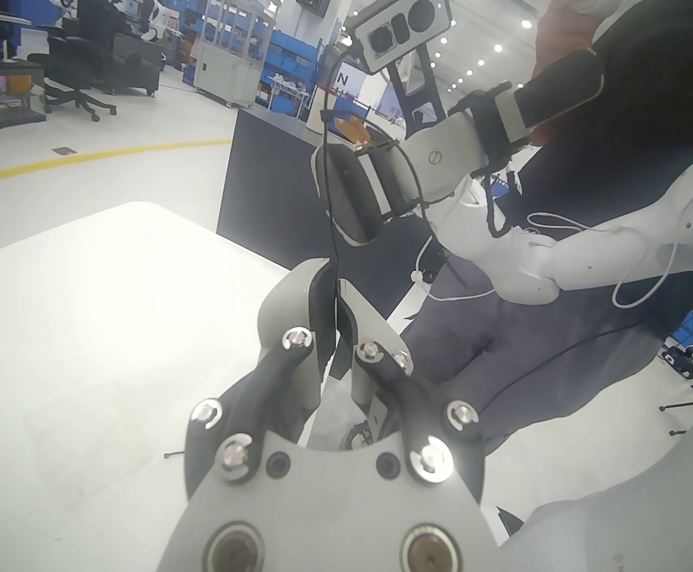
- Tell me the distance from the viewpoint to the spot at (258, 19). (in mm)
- 4136 millimeters
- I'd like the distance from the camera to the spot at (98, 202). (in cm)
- 150.8 centimeters
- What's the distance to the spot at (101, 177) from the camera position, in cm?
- 168.5 centimeters
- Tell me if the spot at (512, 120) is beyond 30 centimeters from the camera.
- no
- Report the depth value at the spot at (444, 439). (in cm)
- 6.4 centimeters
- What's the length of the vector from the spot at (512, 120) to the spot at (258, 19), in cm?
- 615.4 centimeters
